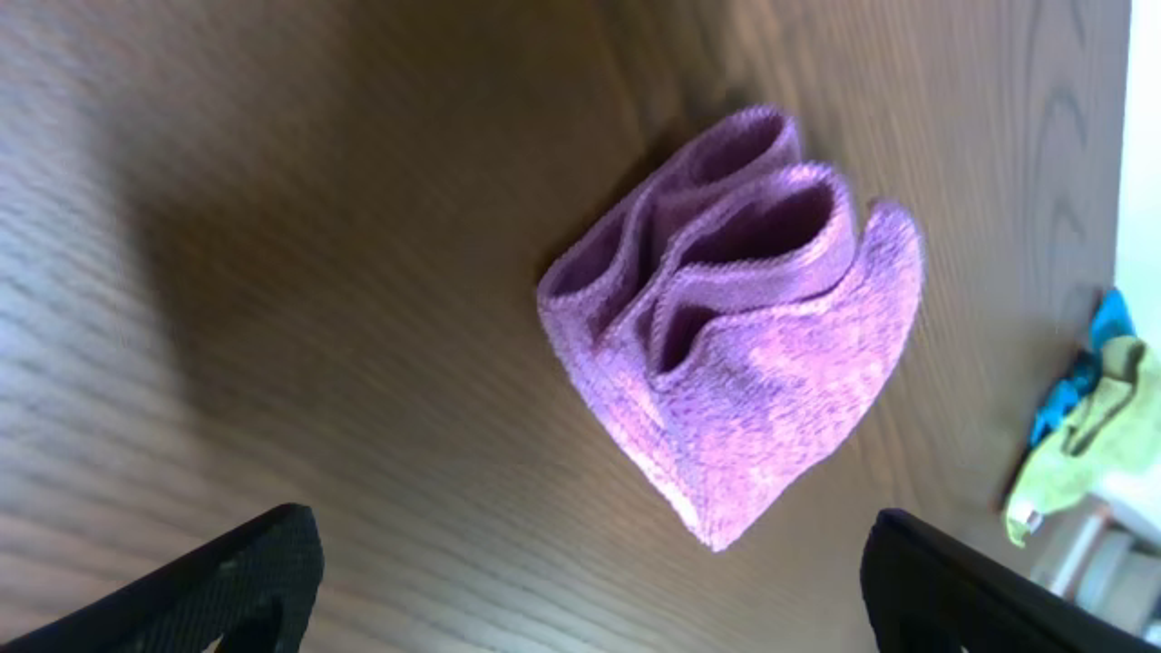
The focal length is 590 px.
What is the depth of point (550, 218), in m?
0.172
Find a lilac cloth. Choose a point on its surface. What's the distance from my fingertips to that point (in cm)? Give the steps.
Where the fingertips would meet: at (579, 535), depth ≈ 9.5 cm
Lilac cloth: at (728, 316), depth ≈ 16.3 cm
Forward = object depth − fingertip depth = 16.3 − 9.5 = 6.8 cm
Right of the fingertips ≈ 4.1 cm
Down from the fingertips ≈ -3.7 cm
Total distance = √(forward² + right² + down²) = √(6.8² + 4.1² + (-3.7)²) = 8.8 cm
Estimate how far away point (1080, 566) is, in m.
1.100
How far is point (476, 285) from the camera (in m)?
0.165
